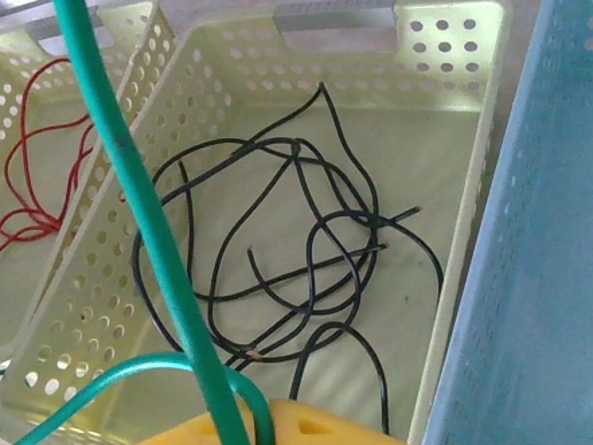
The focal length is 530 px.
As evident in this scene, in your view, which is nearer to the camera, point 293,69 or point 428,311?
point 428,311

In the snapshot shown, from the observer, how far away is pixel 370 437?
0.251 ft

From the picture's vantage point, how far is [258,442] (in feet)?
0.244

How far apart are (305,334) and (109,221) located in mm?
137

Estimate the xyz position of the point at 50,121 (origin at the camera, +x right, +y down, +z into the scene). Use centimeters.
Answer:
(-24.4, -10.0, 50.6)

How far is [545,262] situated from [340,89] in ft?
0.583

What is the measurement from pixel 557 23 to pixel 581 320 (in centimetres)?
15.7

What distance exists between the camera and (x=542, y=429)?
25.3 cm

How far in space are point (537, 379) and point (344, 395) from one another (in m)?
0.095

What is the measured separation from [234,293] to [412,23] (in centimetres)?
19.6

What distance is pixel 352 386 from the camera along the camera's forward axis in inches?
11.39

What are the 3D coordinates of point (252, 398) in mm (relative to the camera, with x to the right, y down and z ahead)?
(-7, 27, 80)

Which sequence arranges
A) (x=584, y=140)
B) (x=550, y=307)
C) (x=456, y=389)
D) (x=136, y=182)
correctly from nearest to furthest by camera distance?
(x=136, y=182), (x=456, y=389), (x=550, y=307), (x=584, y=140)

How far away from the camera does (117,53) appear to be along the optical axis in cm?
45.4

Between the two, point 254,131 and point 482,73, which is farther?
point 254,131

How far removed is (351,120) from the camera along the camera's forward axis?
1.259 feet

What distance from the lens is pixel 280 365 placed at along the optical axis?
30.8cm

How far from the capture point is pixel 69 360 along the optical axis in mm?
297

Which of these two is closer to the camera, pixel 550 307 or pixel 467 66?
pixel 550 307

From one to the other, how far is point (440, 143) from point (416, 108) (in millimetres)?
35

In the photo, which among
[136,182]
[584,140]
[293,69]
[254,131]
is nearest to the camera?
[136,182]

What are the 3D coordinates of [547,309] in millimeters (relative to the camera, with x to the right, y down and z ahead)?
(128, 45, 279)

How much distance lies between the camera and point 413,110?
370 mm
